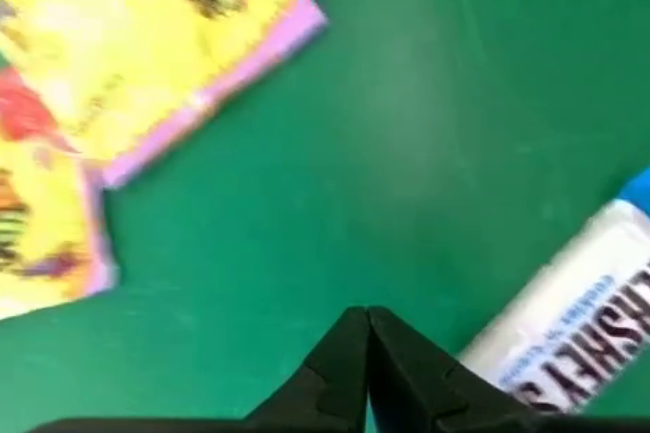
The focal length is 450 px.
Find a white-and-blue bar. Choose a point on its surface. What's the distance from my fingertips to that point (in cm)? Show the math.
Where the fingertips would meet: pixel (370, 330), depth ≈ 11.0 cm
White-and-blue bar: pixel (597, 305), depth ≈ 11.1 cm
Forward = object depth − fingertip depth = 11.1 − 11.0 = 0.1 cm
Right of the fingertips ≈ 5.7 cm
Down from the fingertips ≈ -0.5 cm
Total distance = √(forward² + right² + down²) = √(0.1² + 5.7² + (-0.5)²) = 5.7 cm
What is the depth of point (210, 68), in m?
0.133
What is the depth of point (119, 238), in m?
0.139
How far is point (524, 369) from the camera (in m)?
0.112
